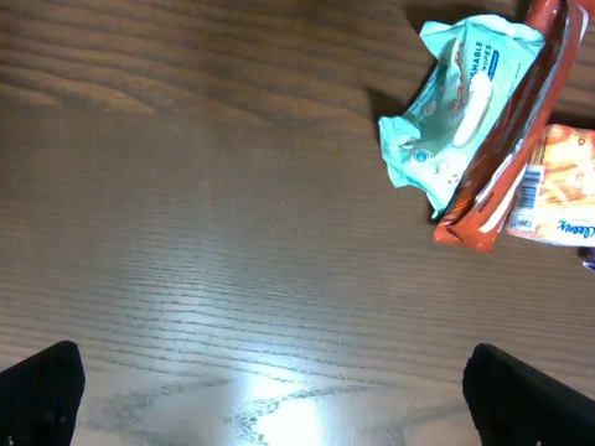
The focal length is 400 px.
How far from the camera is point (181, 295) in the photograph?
0.277 m

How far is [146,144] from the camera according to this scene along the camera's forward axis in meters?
0.262

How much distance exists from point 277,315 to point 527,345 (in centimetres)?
18.9

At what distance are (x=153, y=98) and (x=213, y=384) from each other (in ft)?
0.670

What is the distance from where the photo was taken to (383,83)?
27.3cm

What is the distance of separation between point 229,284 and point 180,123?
114mm

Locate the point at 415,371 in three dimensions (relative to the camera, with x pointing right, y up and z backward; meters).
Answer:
(0.087, -0.109, -0.302)

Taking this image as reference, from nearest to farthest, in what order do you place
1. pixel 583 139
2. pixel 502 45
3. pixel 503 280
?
pixel 502 45, pixel 583 139, pixel 503 280

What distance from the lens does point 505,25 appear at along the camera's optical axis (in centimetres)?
24.2

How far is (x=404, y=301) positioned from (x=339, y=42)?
184mm

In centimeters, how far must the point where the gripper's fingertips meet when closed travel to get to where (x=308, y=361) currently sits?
20.9

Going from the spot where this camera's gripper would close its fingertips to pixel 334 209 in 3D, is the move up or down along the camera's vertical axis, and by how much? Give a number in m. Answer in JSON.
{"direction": "up", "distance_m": 0.043}

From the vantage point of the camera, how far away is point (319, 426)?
299 mm

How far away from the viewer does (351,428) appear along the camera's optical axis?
30.2cm

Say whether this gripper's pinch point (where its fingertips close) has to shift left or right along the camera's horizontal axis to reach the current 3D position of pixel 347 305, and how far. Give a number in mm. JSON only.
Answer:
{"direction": "right", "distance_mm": 42}

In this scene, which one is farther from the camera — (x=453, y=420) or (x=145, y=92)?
(x=453, y=420)

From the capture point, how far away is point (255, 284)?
0.922ft

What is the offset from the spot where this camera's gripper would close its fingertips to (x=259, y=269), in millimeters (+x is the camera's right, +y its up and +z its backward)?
(-20, 2, -185)

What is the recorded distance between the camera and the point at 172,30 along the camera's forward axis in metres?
0.255

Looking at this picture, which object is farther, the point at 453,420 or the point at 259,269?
the point at 453,420

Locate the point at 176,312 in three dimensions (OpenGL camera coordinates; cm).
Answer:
(-8.5, -6.3, -27.8)

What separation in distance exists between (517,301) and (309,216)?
167mm

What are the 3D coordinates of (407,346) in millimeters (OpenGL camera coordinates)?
(79, -90, -299)

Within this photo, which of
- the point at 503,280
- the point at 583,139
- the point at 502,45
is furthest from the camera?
the point at 503,280

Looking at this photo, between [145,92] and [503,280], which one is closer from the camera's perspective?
[145,92]

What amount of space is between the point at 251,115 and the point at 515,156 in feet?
0.557

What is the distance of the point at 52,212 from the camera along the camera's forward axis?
260 millimetres
